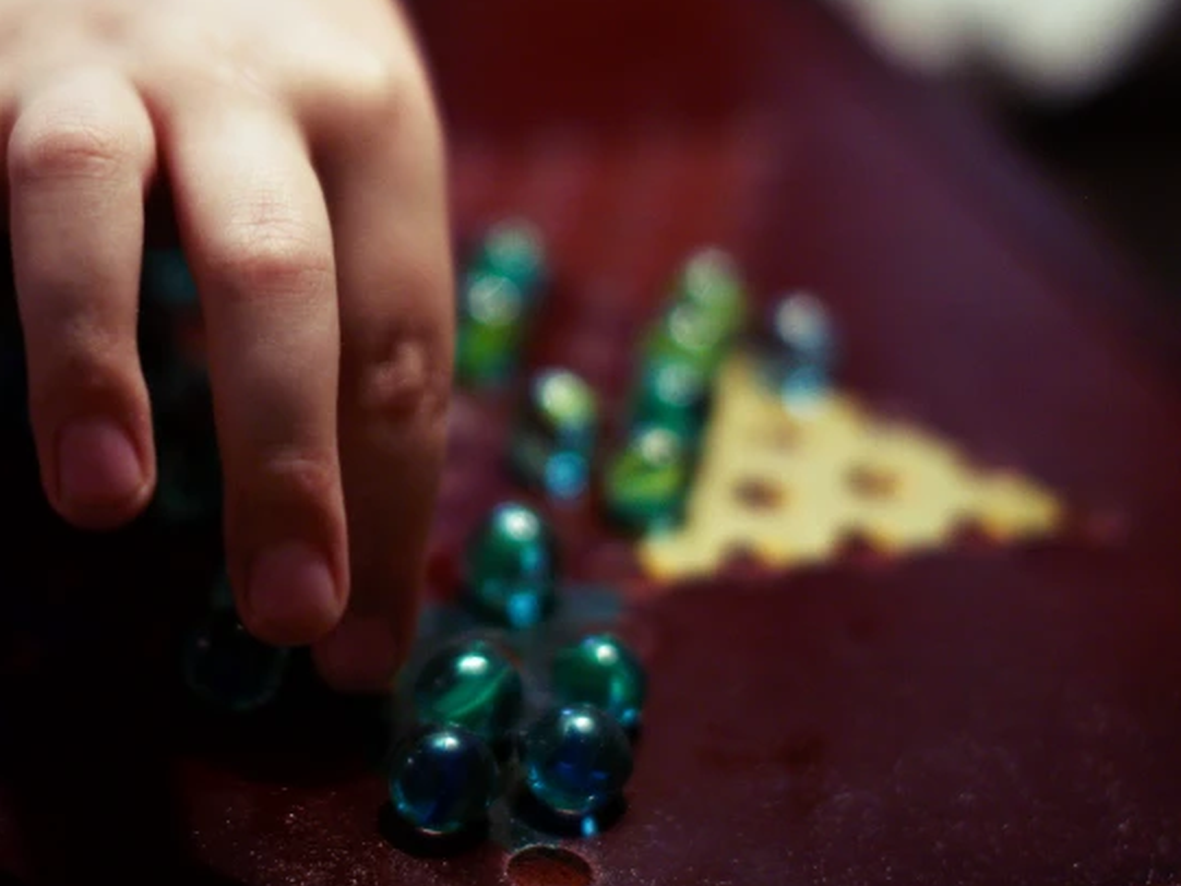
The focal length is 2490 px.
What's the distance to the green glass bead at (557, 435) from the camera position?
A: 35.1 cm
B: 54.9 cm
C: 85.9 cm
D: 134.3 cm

A

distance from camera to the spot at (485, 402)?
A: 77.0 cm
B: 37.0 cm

B

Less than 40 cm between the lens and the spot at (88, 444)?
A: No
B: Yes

B

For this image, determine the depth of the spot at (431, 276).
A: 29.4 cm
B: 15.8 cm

A

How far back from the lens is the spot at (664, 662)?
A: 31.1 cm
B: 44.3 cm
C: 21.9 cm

A

